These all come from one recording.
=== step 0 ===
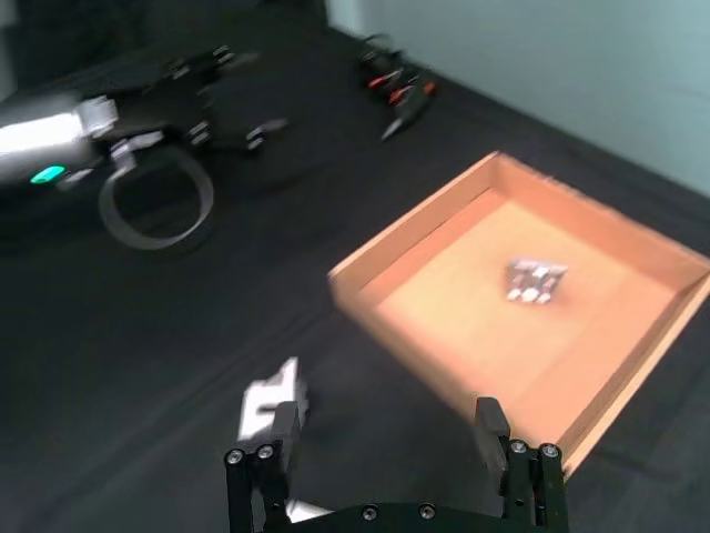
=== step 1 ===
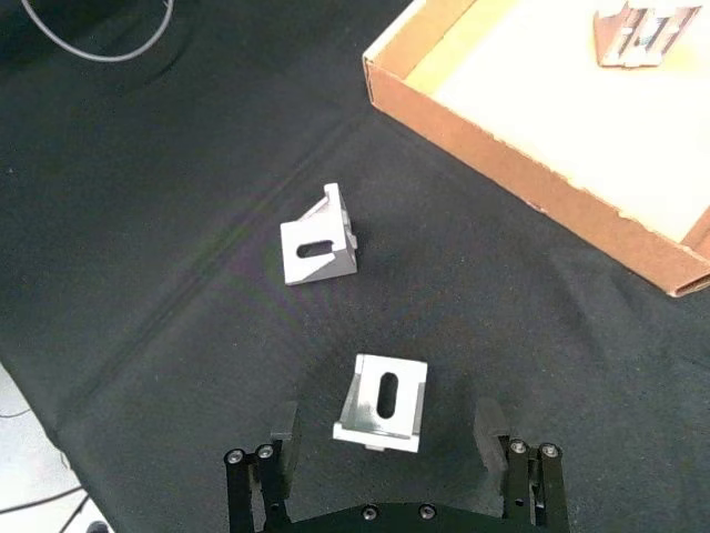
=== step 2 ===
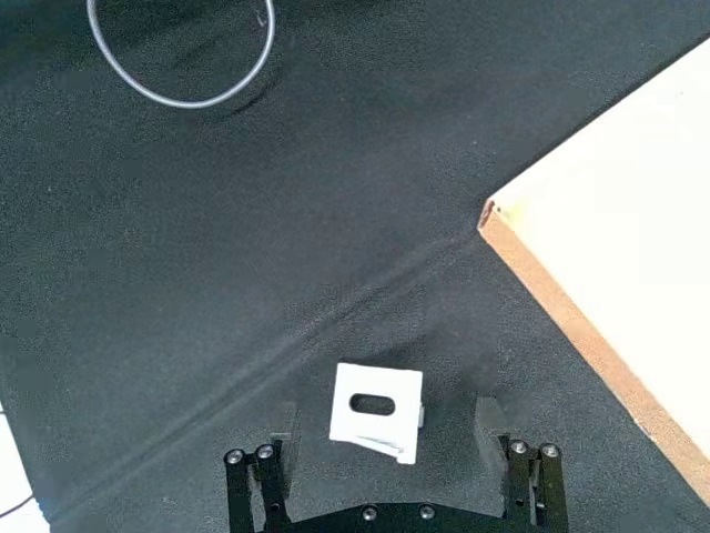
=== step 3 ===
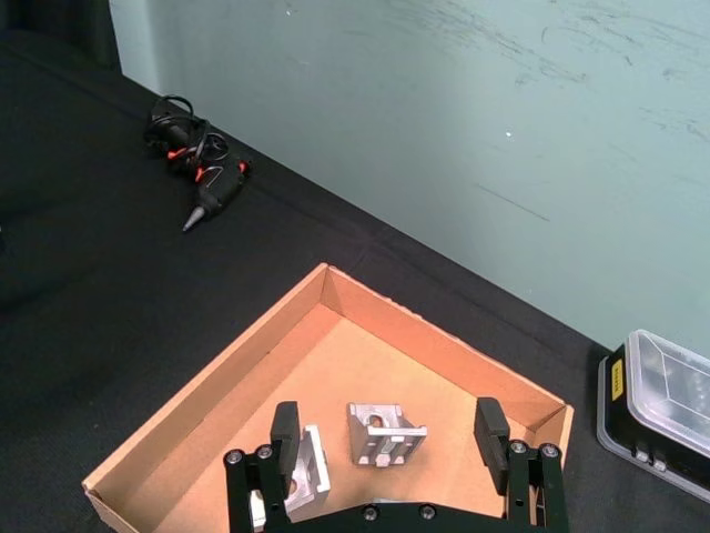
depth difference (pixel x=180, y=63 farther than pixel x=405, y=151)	7.2 inches.
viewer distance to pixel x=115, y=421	9.9 inches.
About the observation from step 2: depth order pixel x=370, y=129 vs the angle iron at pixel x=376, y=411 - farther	Pixel x=370, y=129.
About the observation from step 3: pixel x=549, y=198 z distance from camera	24.5 inches.
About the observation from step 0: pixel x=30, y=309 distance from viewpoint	14.8 inches.
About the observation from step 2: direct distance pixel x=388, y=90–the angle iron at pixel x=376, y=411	6.9 inches.
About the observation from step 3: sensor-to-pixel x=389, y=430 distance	9.4 inches.
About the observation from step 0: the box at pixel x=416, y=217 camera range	14.5 inches.
